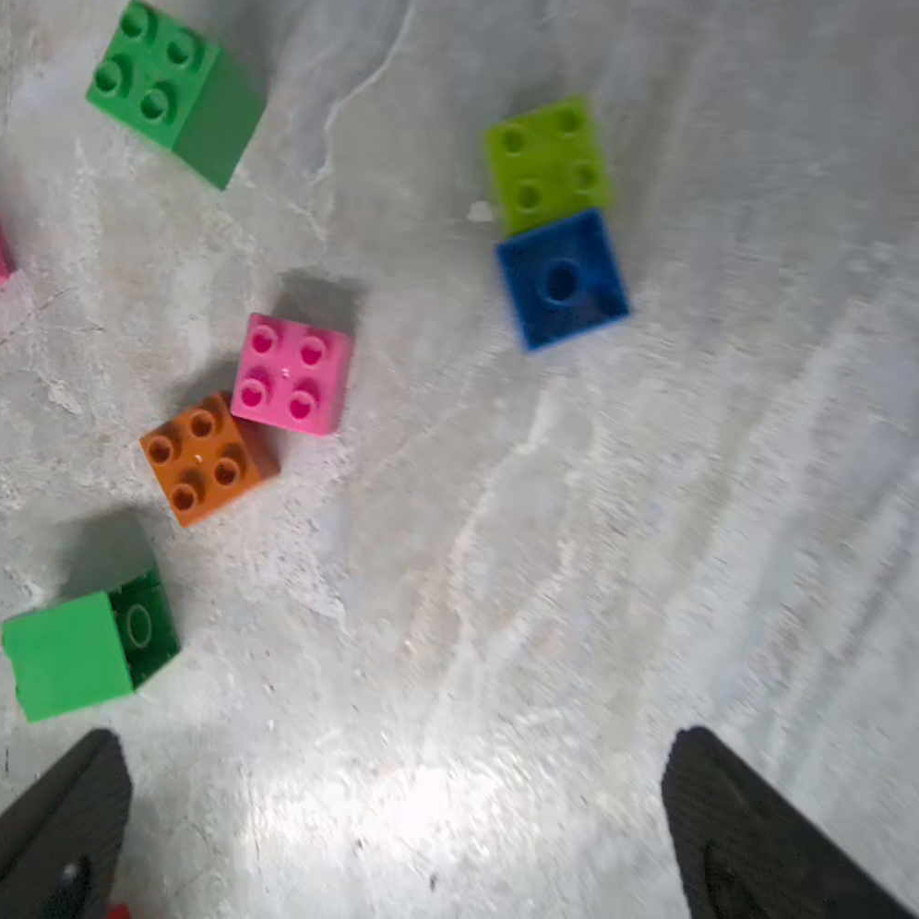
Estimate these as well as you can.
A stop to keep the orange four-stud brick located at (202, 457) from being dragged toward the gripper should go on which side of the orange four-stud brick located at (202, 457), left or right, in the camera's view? right
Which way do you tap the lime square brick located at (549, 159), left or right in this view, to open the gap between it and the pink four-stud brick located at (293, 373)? right
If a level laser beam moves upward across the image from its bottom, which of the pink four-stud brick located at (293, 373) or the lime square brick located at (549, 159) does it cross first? the pink four-stud brick
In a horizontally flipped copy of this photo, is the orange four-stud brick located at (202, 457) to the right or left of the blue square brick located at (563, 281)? right
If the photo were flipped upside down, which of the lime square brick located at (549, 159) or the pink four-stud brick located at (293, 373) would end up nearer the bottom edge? the lime square brick
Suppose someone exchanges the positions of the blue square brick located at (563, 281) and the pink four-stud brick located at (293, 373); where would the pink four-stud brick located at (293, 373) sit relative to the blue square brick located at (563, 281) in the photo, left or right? right
